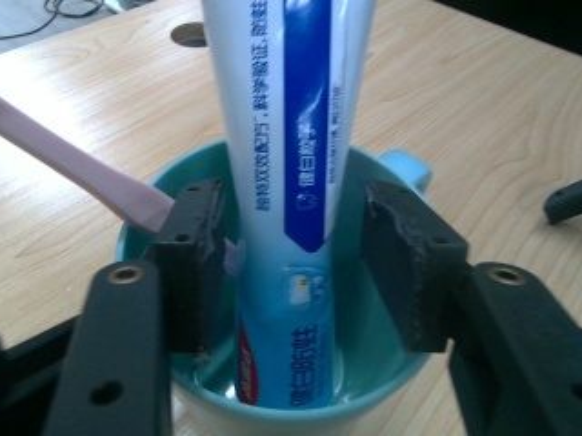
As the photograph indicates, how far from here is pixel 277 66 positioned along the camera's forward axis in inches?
3.59

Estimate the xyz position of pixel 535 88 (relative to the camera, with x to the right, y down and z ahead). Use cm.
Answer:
(21.3, -11.4, 35.5)

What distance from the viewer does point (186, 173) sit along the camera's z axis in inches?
4.57

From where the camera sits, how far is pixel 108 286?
0.068 m

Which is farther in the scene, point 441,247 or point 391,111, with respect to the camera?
point 391,111

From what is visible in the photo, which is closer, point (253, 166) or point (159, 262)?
point (159, 262)

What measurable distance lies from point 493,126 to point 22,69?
38.0cm

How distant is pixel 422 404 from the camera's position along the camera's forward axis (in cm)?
17.8

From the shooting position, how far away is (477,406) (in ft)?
0.226

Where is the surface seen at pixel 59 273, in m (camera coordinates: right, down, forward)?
(-0.122, 0.029, 0.200)

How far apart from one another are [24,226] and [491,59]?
409 millimetres

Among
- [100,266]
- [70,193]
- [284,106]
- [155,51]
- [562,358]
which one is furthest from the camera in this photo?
[155,51]

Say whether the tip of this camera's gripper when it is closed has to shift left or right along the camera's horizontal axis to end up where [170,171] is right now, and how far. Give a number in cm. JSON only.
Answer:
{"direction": "left", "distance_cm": 3.8}

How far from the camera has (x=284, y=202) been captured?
10.1 cm

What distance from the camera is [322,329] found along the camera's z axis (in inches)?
4.60

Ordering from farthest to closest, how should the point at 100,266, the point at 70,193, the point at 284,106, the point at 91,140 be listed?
1. the point at 91,140
2. the point at 70,193
3. the point at 100,266
4. the point at 284,106

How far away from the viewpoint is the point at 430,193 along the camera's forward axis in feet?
0.857

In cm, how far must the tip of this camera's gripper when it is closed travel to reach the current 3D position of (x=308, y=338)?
3.3

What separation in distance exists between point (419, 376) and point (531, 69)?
12.82 inches

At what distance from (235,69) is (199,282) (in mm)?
51

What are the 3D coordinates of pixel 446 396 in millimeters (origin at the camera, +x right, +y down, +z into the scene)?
(70, 81, 181)

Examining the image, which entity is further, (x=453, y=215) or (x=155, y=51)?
(x=155, y=51)

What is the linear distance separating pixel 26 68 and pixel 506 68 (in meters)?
0.420

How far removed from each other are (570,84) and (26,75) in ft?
1.525

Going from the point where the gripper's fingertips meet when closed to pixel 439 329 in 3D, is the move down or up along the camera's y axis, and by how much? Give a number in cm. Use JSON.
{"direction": "down", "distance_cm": 2.1}

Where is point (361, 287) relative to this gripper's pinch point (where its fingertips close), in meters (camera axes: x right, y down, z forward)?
(0.022, 0.024, 0.038)

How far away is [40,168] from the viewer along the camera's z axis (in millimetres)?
245
